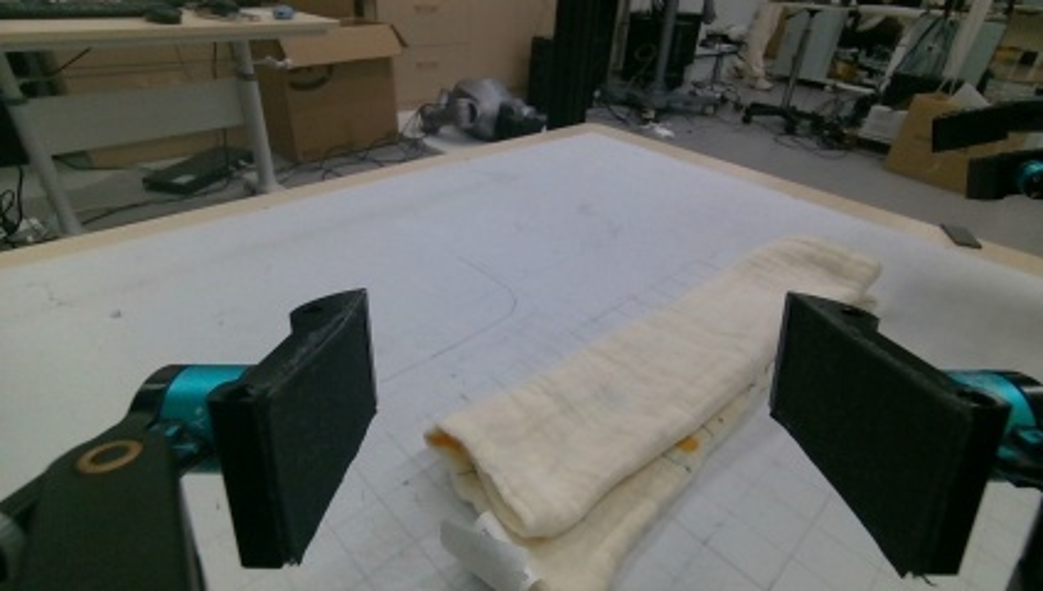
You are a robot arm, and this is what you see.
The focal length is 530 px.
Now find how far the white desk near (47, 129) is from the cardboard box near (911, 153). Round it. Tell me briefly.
roughly 354 cm
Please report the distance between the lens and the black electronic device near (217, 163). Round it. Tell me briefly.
Maybe 212 cm.
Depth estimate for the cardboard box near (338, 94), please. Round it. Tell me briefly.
Estimated at 232 cm.
